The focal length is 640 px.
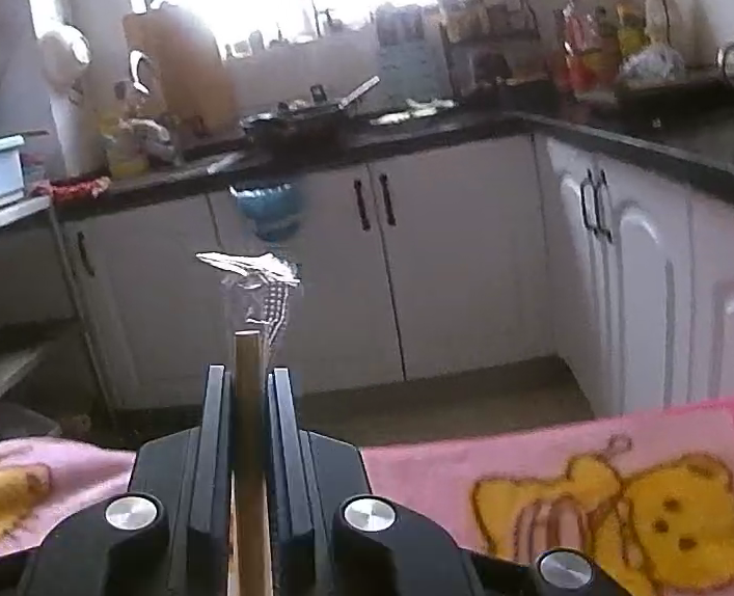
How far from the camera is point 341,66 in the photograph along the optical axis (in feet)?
6.499

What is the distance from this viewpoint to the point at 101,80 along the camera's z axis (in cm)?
194.5

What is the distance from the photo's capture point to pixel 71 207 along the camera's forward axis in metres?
1.555

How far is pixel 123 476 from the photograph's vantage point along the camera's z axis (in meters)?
0.546

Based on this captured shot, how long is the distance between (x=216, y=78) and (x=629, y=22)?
1319mm

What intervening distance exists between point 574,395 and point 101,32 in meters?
1.860

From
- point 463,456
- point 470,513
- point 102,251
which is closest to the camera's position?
point 470,513

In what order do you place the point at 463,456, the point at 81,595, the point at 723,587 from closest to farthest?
the point at 81,595 < the point at 723,587 < the point at 463,456

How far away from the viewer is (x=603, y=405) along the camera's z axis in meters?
1.292

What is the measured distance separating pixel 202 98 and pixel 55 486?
66.54 inches

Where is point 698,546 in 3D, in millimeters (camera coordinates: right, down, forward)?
(219, 161, 349)

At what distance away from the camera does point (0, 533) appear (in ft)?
1.527

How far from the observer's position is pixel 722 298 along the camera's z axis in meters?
0.658

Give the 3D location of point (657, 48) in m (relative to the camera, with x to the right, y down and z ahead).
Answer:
(0.788, -0.614, 1.455)

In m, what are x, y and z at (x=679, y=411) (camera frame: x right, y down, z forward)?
(0.273, 0.102, 0.500)

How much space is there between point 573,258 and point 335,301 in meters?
0.607

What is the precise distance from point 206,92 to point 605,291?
1.437 metres

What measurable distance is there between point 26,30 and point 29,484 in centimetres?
167.8

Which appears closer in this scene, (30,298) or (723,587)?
(723,587)

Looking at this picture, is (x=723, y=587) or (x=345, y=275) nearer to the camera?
(x=723, y=587)

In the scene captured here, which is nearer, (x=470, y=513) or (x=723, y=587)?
(x=723, y=587)

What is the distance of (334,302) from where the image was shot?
163.1 cm

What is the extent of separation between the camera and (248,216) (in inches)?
58.65
